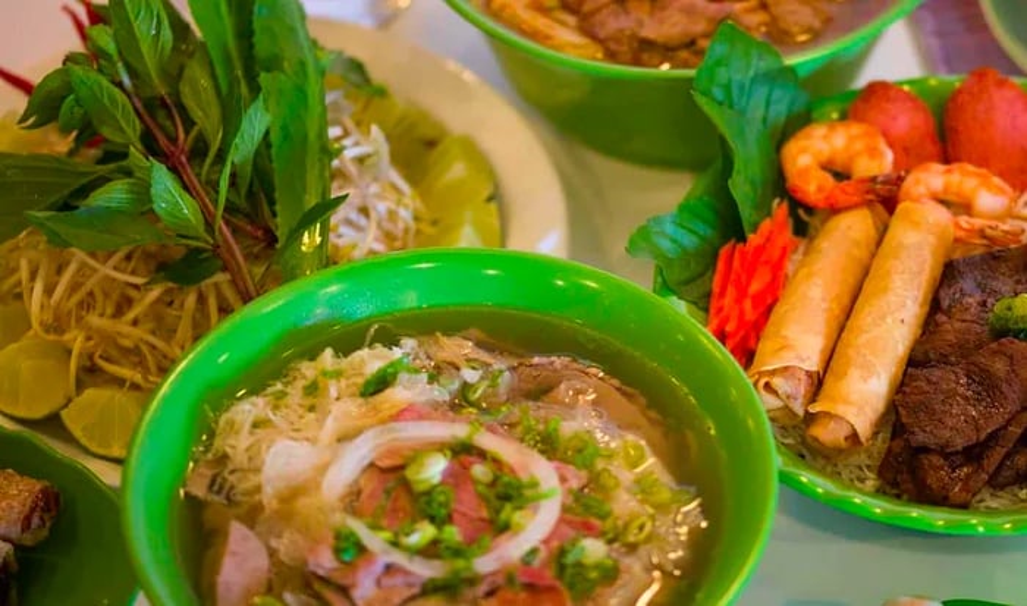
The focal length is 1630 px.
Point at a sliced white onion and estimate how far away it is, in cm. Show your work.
Location: (445, 433)
Edge pixels: (330, 465), (559, 509)
Size in the image = sqrt((559 - 330)^2 + (509 - 465)^2) = 233 px
Physical size ≈ 7.4 cm
Distance from the camera = focal length * physical size / size in the image = 1630 * 7.4 / 233 = 51.8 cm
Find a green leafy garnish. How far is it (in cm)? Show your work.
Location: (740, 169)
Edge pixels: (678, 295), (769, 46)
Size in the image = sqrt((769 - 678)^2 + (295 - 46)^2) = 265 px
Physical size ≈ 11.8 cm
Distance from the camera = focal length * physical size / size in the image = 1630 * 11.8 / 265 = 72.6 cm
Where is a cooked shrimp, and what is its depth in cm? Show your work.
Location: (961, 188)
Edge pixels: (905, 178), (1015, 200)
Size in the image = sqrt((1015 - 905)^2 + (200 - 178)^2) = 112 px
Physical size ≈ 4.9 cm
Distance from the camera = focal length * physical size / size in the image = 1630 * 4.9 / 112 = 71.3 cm
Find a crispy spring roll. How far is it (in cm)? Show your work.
Location: (883, 326)
Edge pixels: (831, 446), (933, 203)
Size in the image = sqrt((933 - 831)^2 + (446 - 203)^2) = 264 px
Physical size ≈ 10.9 cm
Distance from the camera = focal length * physical size / size in the image = 1630 * 10.9 / 264 = 67.3 cm
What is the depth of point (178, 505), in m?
0.530
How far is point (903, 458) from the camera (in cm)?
63.3
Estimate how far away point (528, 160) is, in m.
0.762
